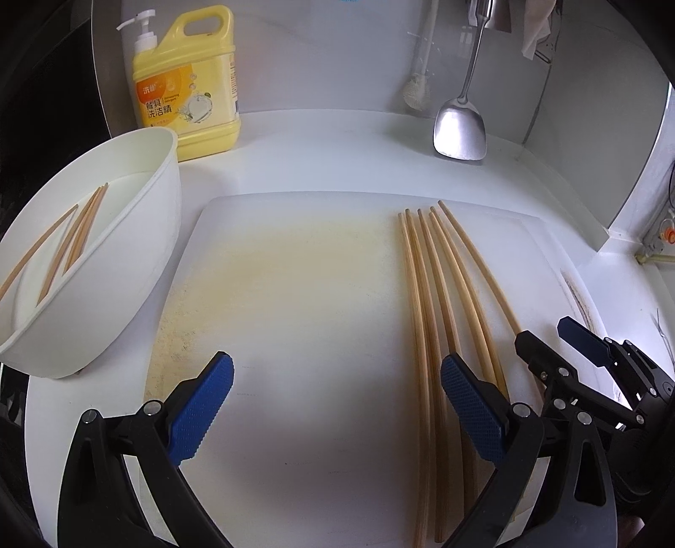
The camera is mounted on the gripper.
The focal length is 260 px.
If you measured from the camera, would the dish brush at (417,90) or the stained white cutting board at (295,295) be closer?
Between the dish brush at (417,90) and the stained white cutting board at (295,295), the one closer to the camera is the stained white cutting board.
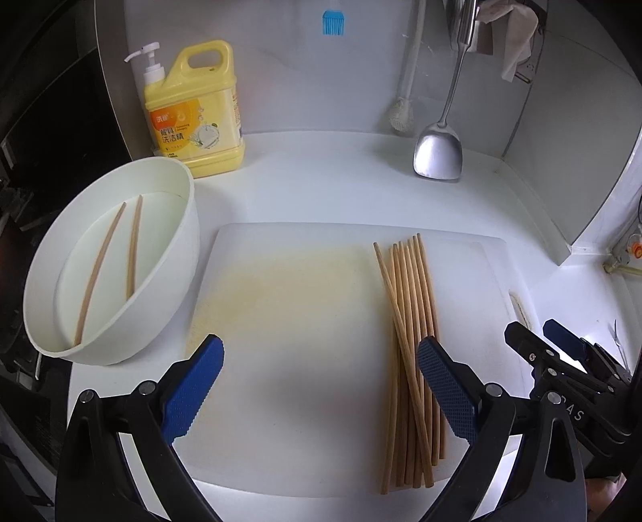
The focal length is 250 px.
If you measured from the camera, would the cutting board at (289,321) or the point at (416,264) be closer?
Between the cutting board at (289,321) and the point at (416,264), the one closer to the camera is the cutting board at (289,321).
